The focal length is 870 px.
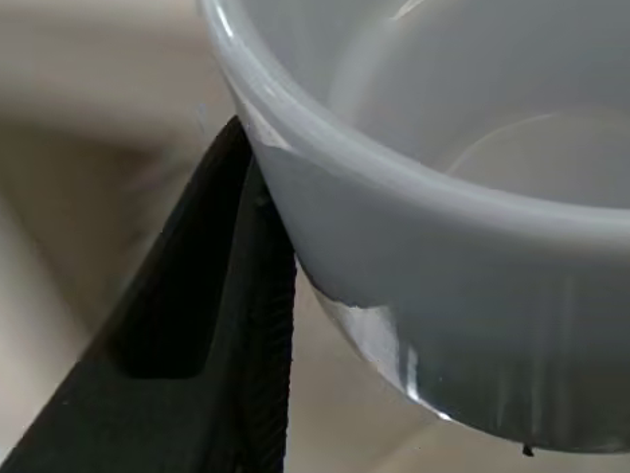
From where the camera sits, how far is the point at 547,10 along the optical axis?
0.123m

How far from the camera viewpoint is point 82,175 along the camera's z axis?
0.905 meters

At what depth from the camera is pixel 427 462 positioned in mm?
839

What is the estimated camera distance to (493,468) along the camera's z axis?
80.3cm

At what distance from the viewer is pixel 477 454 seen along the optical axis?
816mm

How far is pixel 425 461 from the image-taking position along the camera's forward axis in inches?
33.12

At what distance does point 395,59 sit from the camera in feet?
0.402

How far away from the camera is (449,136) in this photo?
12.7 cm

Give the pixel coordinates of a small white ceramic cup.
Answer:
(627, 77)
